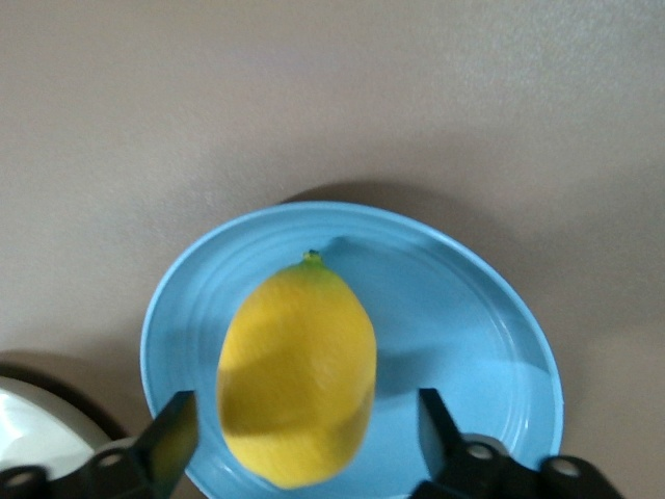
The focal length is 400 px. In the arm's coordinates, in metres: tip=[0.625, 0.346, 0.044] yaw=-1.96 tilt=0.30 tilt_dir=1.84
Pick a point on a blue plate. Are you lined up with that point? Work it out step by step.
Blue plate: at (458, 333)
Spot straight below the gripper: (308, 397)
Error right in the image: about 0.059 m
Error up in the image: about 0.020 m
Image right, in the arm's axes = (cos(yaw), sin(yaw)) = (cos(-1.96), sin(-1.96)) = (-0.379, -0.925)
Image up, in the arm's axes = (-sin(yaw), cos(yaw)) = (0.925, -0.379)
Move = error right * image right + error up * image up = 0.059 * (-0.379, -0.925) + 0.020 * (0.925, -0.379) = (-0.004, -0.062) m
New position = tip + move = (0.625, 0.346) + (-0.004, -0.062) = (0.621, 0.284) m
Length of the move = sqrt((-0.004)^2 + (-0.062)^2) = 0.062 m
Lined up (within 0.02 m)? 0.062 >= 0.02, so no
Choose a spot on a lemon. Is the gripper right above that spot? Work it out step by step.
Lemon: at (296, 374)
Spot straight below the gripper: (308, 397)
Error right in the image: about 0.001 m
Error up in the image: about 0.022 m
Image right, in the arm's axes = (cos(yaw), sin(yaw)) = (cos(-1.96), sin(-1.96)) = (-0.379, -0.925)
Image up, in the arm's axes = (-sin(yaw), cos(yaw)) = (0.925, -0.379)
Move = error right * image right + error up * image up = 0.001 * (-0.379, -0.925) + 0.022 * (0.925, -0.379) = (0.020, -0.009) m
New position = tip + move = (0.625, 0.346) + (0.020, -0.009) = (0.645, 0.337) m
Length of the move = sqrt(0.020^2 + (-0.009)^2) = 0.022 m
Lined up (within 0.02 m)? 0.022 >= 0.02, so no
